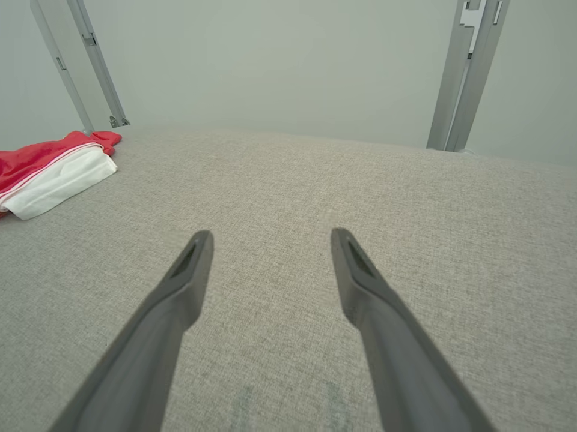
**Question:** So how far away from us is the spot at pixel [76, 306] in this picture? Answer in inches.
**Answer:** It's about 8 in away.

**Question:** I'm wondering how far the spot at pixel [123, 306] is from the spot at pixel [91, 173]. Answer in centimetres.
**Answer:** Roughly 22 cm in a straight line.

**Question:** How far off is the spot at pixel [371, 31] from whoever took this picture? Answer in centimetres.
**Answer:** 58 cm.

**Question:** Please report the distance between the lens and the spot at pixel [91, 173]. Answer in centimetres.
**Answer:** It's 34 cm away.

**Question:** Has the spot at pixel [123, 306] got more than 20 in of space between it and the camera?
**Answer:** No

